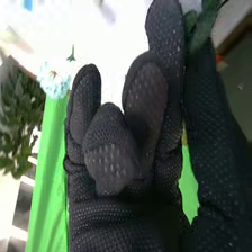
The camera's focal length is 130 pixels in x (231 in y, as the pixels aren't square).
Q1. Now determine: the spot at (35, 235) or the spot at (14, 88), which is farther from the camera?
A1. spot at (14, 88)

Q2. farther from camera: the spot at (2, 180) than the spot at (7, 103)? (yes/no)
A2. yes

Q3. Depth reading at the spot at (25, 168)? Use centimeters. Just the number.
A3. 247

